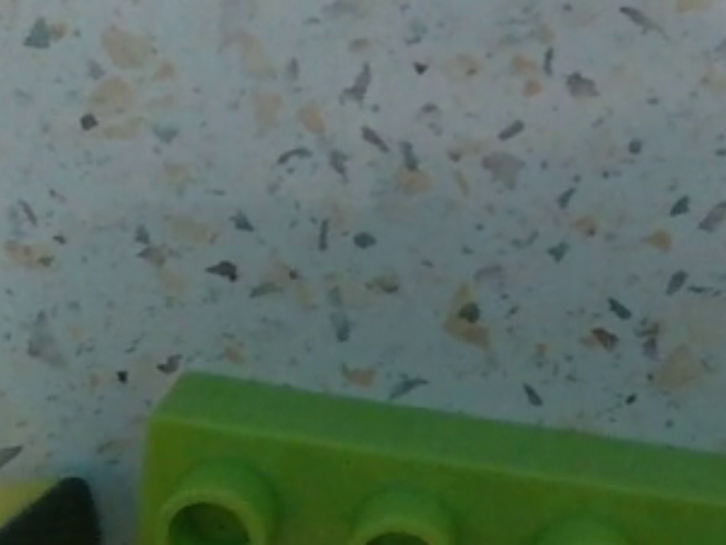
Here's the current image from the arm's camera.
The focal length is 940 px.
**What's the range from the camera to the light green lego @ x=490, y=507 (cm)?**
Roughly 8 cm.

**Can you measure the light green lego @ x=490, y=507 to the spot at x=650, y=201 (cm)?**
Best guess: 3 cm.

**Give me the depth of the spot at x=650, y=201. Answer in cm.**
That's 8 cm.

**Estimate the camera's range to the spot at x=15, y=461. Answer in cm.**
The spot at x=15, y=461 sits about 10 cm away.

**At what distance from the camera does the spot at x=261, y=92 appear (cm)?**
Approximately 8 cm.

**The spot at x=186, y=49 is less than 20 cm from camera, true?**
yes

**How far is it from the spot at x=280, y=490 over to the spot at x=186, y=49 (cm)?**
Close to 4 cm.

